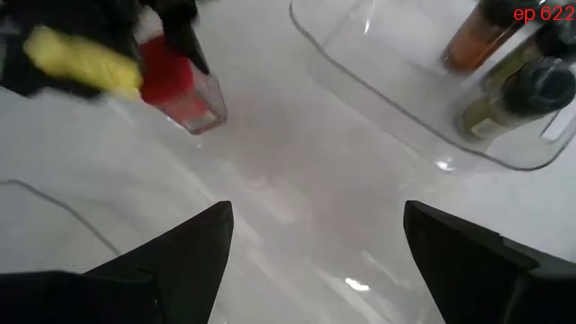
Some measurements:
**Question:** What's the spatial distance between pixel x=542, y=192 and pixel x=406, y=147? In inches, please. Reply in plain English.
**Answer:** The distance of pixel x=542, y=192 from pixel x=406, y=147 is about 5.9 inches.

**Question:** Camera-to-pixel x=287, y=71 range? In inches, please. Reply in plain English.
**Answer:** Pixel x=287, y=71 has a depth from the camera of 14.5 inches.

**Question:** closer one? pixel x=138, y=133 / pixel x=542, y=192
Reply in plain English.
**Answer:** Checking pixel x=138, y=133 against pixel x=542, y=192, the one with less depth is pixel x=542, y=192.

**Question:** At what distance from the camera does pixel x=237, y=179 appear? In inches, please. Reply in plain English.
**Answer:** The distance between the lens and pixel x=237, y=179 is 13.7 inches.

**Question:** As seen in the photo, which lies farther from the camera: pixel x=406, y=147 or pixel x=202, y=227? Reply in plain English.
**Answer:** Comparing pixel x=202, y=227 and pixel x=406, y=147, the more distant object is pixel x=406, y=147.

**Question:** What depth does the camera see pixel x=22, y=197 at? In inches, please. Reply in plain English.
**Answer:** Seen from the camera, pixel x=22, y=197 lies at a depth of 14.7 inches.

